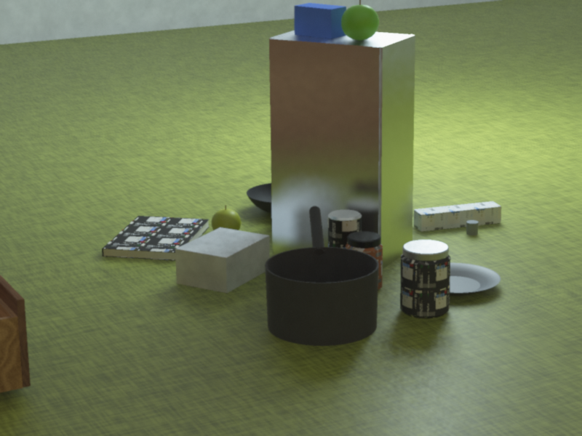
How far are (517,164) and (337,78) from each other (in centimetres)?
99.7

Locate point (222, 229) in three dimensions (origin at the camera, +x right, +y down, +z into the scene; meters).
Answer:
(-0.137, 0.023, 2.801)

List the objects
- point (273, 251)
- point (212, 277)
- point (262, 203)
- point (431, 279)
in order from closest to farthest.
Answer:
point (431, 279)
point (212, 277)
point (273, 251)
point (262, 203)

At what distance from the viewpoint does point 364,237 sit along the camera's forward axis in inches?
103.23

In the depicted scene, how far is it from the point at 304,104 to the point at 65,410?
881 mm

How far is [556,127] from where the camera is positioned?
12.965 feet

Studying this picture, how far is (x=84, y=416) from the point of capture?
212.4 centimetres

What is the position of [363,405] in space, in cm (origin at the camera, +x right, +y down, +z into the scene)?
(11.2, 28.9, 215.1)

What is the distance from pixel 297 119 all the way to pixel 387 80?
0.204 m

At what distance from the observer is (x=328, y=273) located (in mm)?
2551

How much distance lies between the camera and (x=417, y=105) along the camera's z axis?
4.255 meters

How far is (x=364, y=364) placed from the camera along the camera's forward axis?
2.306 meters

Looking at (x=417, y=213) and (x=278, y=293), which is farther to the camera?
(x=417, y=213)

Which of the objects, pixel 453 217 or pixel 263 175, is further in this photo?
pixel 263 175

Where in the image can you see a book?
(154,237)

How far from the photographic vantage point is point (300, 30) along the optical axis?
277.7 cm

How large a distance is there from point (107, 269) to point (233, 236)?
26.7cm

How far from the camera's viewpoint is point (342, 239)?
2701mm
